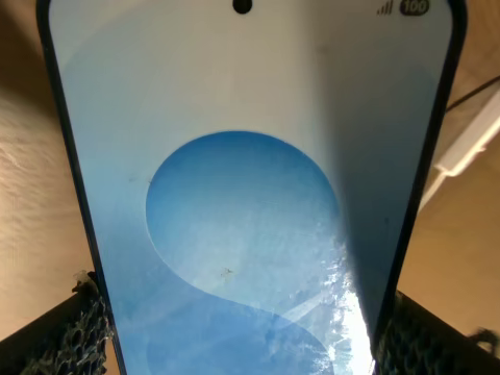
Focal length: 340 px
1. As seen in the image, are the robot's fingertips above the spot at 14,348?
yes
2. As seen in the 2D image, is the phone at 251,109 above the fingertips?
yes
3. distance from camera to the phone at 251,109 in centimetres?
6.9 centimetres
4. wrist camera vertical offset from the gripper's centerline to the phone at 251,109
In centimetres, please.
5.6 centimetres up
